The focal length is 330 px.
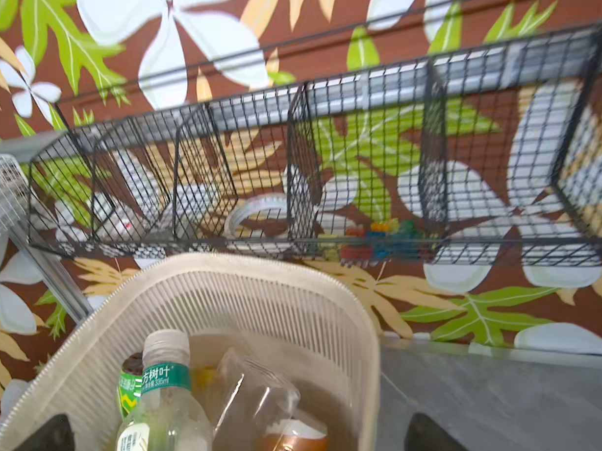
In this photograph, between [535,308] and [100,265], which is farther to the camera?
[100,265]

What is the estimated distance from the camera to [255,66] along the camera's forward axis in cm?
37.3

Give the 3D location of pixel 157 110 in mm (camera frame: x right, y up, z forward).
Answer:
(-175, 129, 379)

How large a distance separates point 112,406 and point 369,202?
0.372 meters

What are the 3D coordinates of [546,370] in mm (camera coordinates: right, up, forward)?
(324, -187, 516)

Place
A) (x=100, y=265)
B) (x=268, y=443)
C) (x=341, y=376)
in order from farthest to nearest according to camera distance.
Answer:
(x=100, y=265)
(x=341, y=376)
(x=268, y=443)

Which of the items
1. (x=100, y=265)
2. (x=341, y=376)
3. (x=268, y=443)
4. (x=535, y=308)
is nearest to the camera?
(x=268, y=443)

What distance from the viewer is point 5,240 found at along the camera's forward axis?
0.561 metres

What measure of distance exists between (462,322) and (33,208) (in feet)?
2.547

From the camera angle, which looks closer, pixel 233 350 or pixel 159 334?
pixel 159 334

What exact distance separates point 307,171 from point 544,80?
9.11 inches

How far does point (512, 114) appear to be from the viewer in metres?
0.381

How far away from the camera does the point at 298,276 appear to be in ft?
0.957

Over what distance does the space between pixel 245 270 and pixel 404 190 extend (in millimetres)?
231

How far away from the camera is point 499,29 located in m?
0.340

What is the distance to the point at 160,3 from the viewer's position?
345mm

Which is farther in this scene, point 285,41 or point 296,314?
point 285,41

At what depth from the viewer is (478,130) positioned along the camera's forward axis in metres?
0.394

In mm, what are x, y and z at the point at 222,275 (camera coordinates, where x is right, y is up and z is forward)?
(-82, -49, 327)

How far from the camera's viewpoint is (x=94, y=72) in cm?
39.3

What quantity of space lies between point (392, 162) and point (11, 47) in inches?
20.27

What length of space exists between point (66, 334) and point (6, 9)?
2.069ft

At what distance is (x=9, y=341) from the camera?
0.556 metres
